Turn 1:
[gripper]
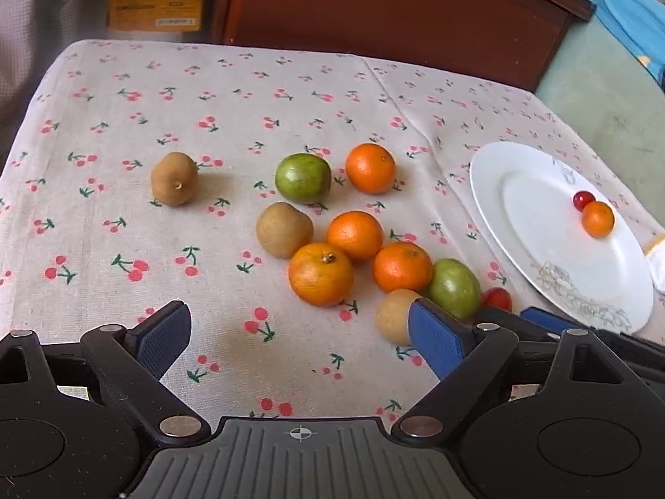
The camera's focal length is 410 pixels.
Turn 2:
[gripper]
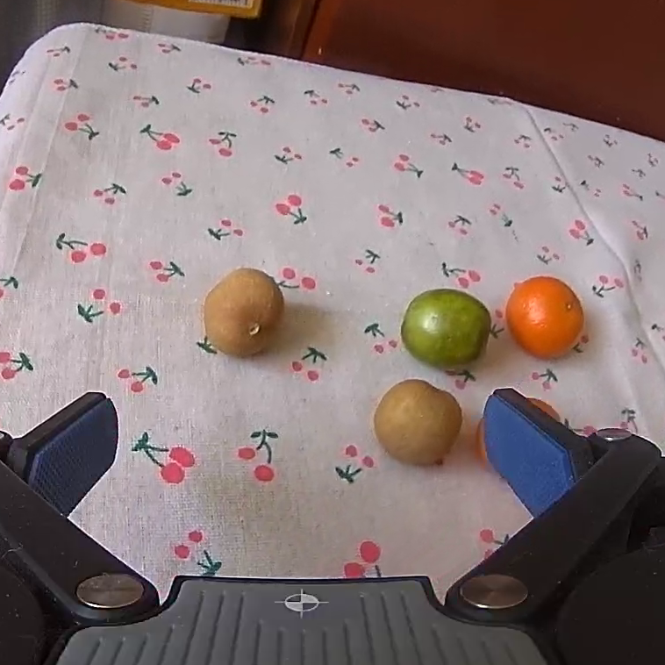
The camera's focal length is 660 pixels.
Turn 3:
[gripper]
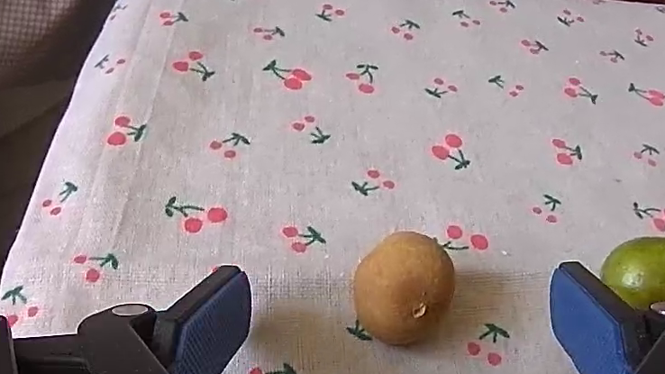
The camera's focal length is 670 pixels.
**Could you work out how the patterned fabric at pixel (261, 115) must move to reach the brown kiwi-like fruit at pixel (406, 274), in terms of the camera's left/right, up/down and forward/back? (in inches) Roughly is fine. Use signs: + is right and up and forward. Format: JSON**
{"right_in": 2, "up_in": -2, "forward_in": -3}

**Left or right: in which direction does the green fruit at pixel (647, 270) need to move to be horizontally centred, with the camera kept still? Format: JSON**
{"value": "left"}

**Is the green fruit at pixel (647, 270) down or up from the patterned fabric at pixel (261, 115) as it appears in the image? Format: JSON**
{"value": "down"}

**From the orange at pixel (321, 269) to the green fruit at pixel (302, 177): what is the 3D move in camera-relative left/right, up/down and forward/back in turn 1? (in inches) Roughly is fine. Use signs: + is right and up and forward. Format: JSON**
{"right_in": 0, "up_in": 2, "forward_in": 2}

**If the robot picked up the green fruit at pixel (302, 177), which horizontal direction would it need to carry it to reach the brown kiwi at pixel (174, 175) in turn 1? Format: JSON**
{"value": "left"}

